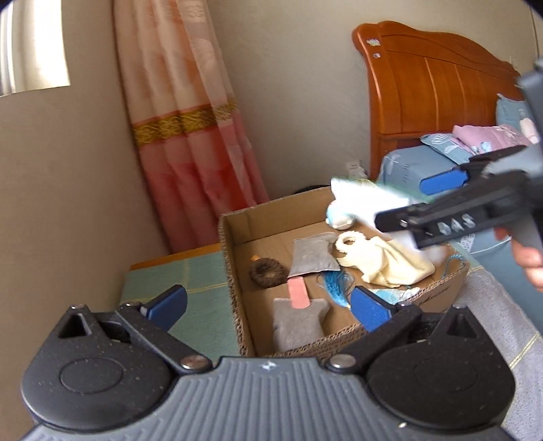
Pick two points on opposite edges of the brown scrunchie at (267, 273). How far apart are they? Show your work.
True size ~ 4.3 cm
Edge pixels: (267, 288), (269, 257)
Size in pixels = sqrt((269 - 267)**2 + (288 - 257)**2) = 31 px
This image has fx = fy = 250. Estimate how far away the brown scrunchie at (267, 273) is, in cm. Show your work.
Depth = focal length * true size / size in pixels = 250 * 4.3 / 31 = 34.7 cm
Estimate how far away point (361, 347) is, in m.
0.07
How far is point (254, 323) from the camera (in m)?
0.28
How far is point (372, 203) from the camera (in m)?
0.22
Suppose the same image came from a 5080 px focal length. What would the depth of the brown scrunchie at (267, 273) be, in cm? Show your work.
Depth = focal length * true size / size in pixels = 5080 * 4.3 / 31 = 704.6 cm
